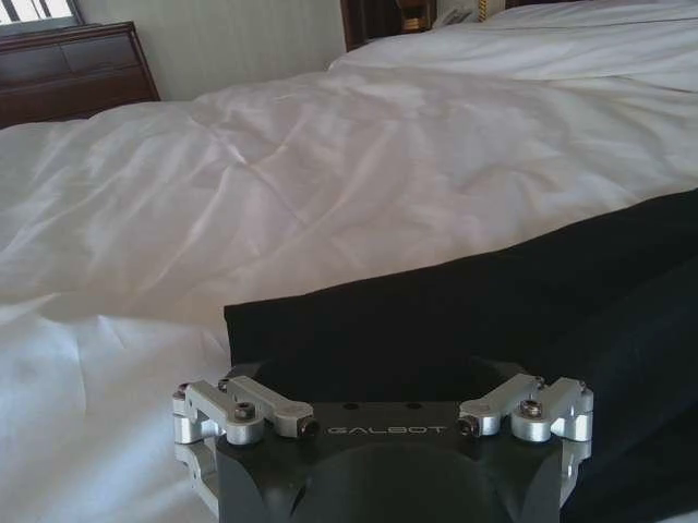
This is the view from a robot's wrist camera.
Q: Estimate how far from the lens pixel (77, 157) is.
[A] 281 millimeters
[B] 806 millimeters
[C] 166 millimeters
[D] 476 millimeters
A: B
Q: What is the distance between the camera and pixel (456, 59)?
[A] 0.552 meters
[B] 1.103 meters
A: B
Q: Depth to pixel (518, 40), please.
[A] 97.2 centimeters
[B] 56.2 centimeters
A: A
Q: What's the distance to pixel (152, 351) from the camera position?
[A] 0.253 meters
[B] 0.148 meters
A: A
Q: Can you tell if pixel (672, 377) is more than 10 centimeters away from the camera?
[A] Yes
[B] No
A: A
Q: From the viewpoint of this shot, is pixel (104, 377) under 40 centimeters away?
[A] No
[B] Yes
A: B
